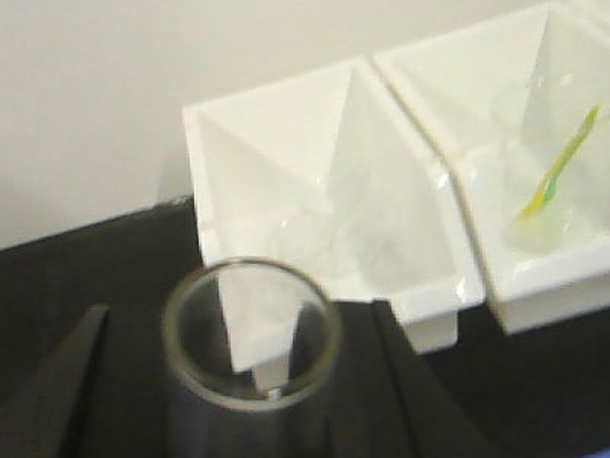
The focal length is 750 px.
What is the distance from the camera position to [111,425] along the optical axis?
8.7 centimetres

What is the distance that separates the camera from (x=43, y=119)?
0.62 m

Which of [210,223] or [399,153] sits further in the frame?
[399,153]

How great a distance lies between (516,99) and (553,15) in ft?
0.23

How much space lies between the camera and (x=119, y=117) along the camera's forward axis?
2.094 ft

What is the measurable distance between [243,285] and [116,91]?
564mm

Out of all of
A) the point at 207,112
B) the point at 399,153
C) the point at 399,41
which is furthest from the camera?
the point at 399,41

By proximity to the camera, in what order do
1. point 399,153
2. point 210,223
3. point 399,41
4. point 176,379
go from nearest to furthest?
point 176,379
point 210,223
point 399,153
point 399,41

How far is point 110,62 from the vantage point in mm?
609

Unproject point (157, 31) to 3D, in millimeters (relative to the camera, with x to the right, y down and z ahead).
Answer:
(-123, -165, 601)

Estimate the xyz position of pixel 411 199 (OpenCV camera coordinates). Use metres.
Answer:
(0.068, -0.019, 0.483)

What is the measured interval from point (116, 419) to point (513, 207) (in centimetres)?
49.4

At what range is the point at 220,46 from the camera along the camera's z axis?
620 mm

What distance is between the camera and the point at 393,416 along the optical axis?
89 millimetres

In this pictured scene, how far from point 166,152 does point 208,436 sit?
605 mm

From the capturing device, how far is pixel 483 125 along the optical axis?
2.024 ft

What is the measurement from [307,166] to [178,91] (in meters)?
0.13

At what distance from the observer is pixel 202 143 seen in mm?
556

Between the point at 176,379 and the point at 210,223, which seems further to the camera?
the point at 210,223

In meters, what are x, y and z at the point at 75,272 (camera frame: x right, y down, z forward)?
(-0.201, 0.038, 0.641)

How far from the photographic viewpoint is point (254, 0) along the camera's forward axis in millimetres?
603

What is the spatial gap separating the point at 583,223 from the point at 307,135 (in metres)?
0.22

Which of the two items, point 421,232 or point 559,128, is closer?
point 421,232
